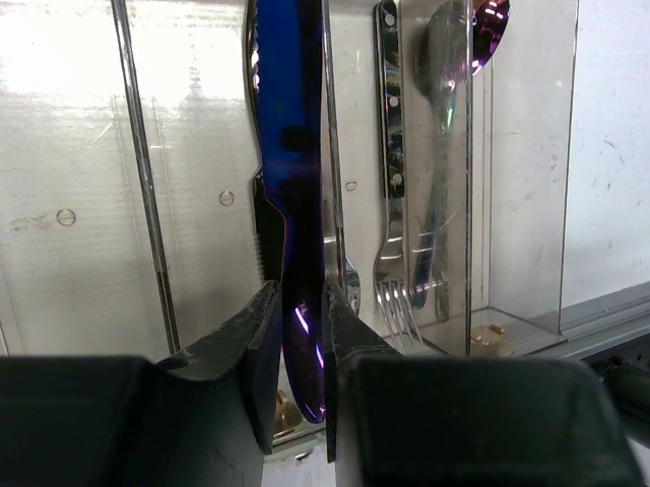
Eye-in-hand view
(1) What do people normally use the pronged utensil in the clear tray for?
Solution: picking up food to eat
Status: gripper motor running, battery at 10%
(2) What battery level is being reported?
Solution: 10%
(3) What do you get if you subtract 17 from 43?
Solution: 26
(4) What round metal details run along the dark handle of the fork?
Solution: rivets
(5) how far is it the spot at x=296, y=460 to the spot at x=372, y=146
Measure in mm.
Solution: 214
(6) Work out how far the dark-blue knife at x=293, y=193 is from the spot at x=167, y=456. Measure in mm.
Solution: 97
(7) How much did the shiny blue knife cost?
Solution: can't tell from the photo
